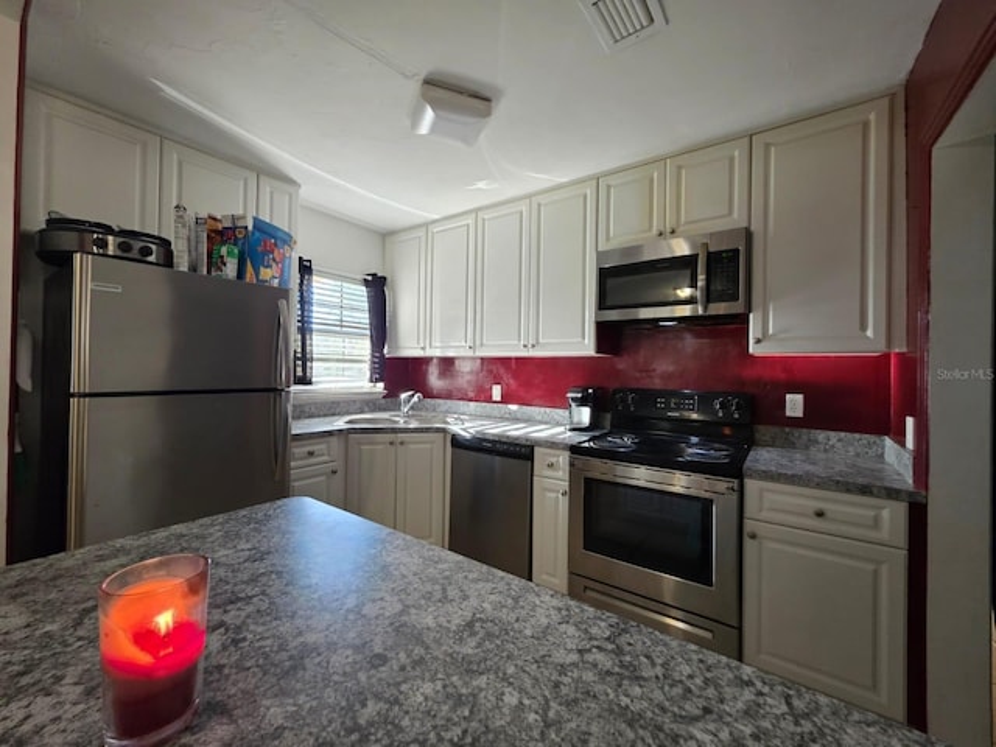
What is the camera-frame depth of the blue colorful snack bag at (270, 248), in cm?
215.4
